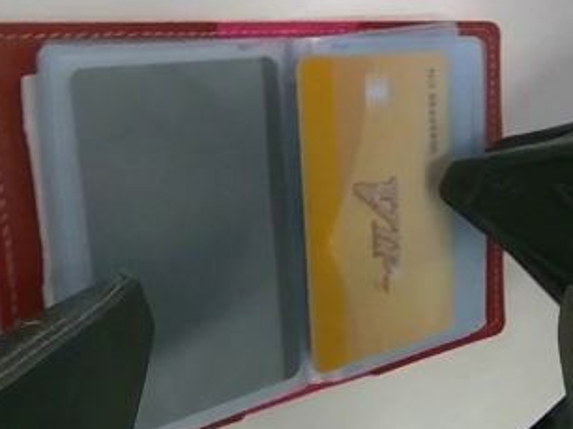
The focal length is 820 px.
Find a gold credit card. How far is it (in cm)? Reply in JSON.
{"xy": [373, 96], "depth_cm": 22.3}
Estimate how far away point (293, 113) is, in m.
0.21
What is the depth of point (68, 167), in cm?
17.3
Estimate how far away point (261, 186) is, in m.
0.20
